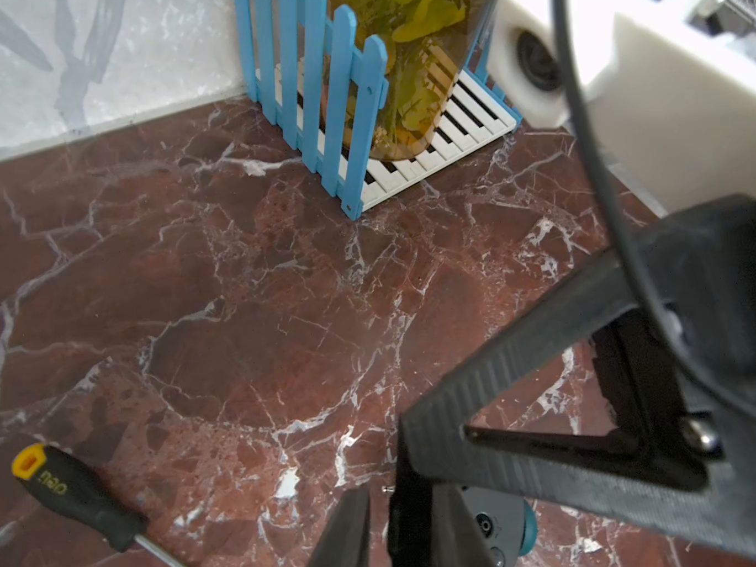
| jaw tip to the screwdriver distance (millimetres) | 254 |
